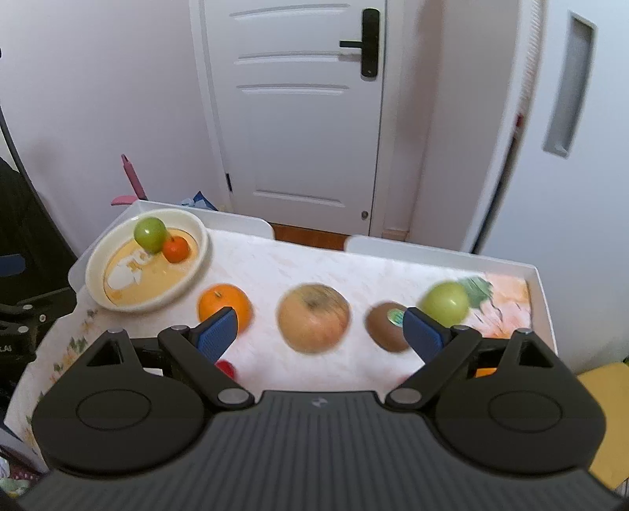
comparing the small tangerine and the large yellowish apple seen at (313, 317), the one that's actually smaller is the small tangerine.
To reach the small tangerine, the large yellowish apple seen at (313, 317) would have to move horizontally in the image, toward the left.
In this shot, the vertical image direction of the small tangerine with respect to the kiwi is up.
